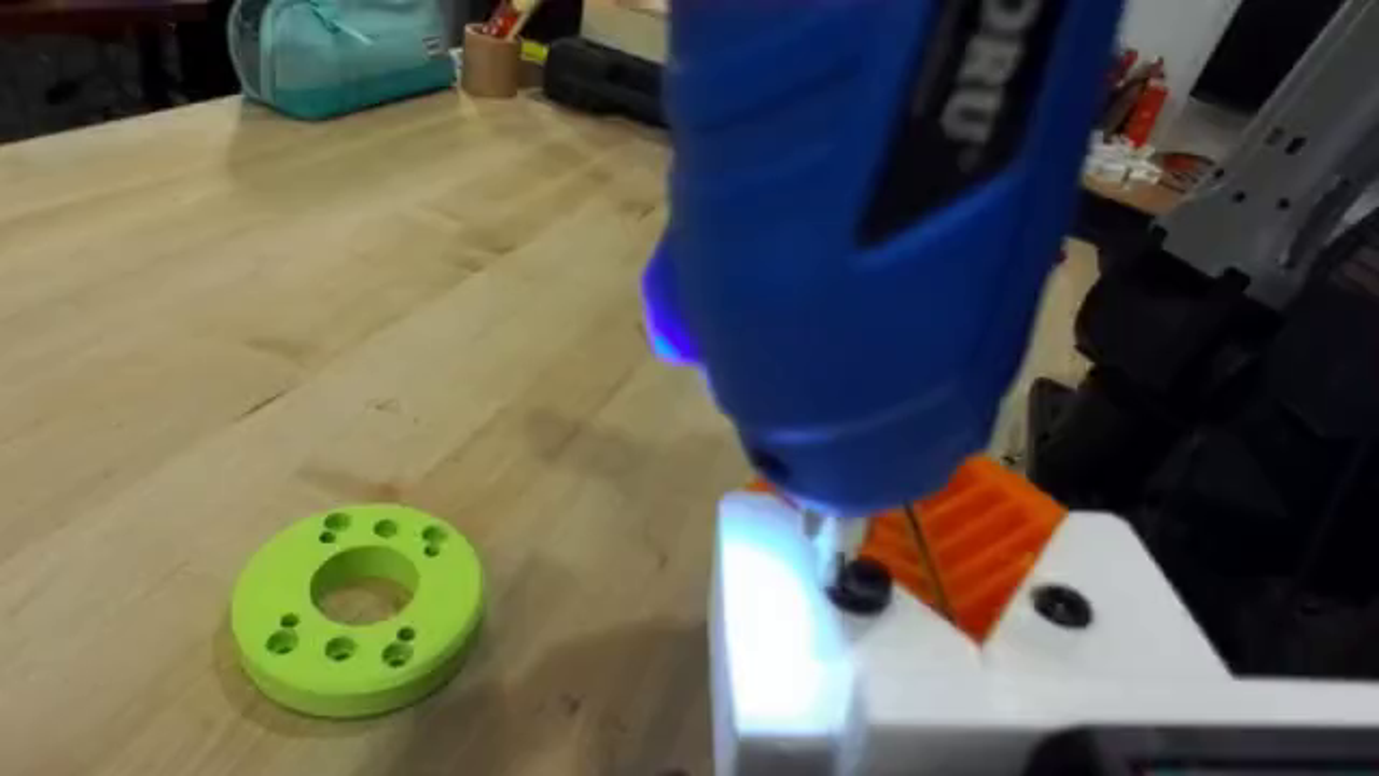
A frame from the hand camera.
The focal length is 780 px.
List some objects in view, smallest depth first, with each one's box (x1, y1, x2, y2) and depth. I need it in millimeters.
- blue electric screwdriver: [644, 0, 1120, 515], 77 mm
- lime green plastic ring: [231, 504, 483, 718], 271 mm
- teal pouch: [228, 0, 455, 121], 654 mm
- brown tape roll: [461, 24, 521, 97], 816 mm
- black case: [543, 37, 666, 127], 845 mm

